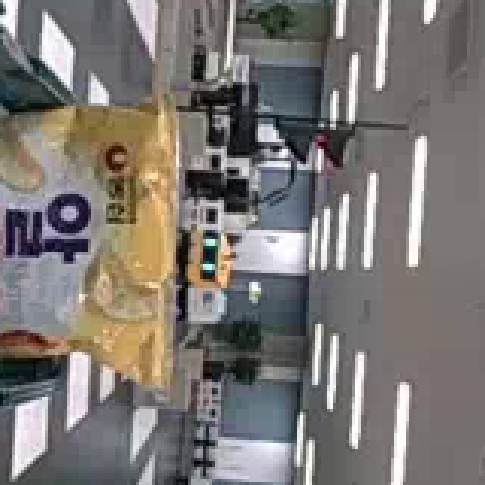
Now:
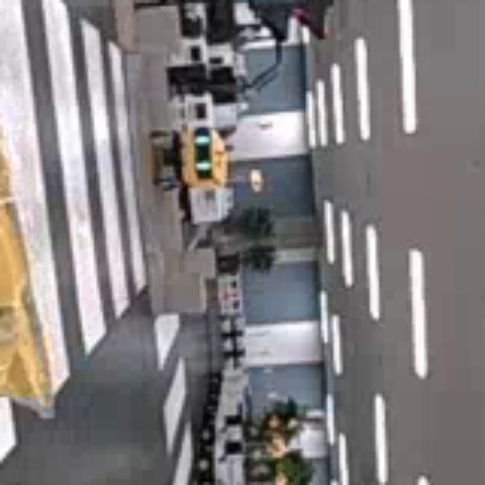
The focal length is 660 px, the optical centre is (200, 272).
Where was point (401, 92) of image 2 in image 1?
[408, 227]
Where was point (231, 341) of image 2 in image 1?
[203, 449]
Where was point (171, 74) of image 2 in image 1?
[189, 176]
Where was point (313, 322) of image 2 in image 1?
[288, 444]
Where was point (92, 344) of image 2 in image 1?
[72, 423]
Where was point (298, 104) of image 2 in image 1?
[304, 226]
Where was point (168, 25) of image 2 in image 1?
[195, 131]
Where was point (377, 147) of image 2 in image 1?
[377, 276]
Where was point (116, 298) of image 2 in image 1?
[103, 381]
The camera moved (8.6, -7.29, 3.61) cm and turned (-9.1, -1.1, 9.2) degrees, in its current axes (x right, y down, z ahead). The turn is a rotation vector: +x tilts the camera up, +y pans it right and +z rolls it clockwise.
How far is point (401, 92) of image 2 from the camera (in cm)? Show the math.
Same point in image 1: (408, 227)
Lens distortion: small
Without the rotation = (408, 227) rotated by (9.1, 1.1, -9.2) degrees = (409, 84)
Shift in x = 409 - 401 = 8 px, too small to triangulate
Depth by eye: about 646.3 cm
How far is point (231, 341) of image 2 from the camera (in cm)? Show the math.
Same point in image 1: (203, 449)
Lens distortion: small
Without the rotation = (203, 449) rotated by (9.1, 1.1, -9.2) degrees = (235, 337)
Shift in x = 235 - 231 = 4 px, too small to triangulate
Depth by eye: about 1354.5 cm
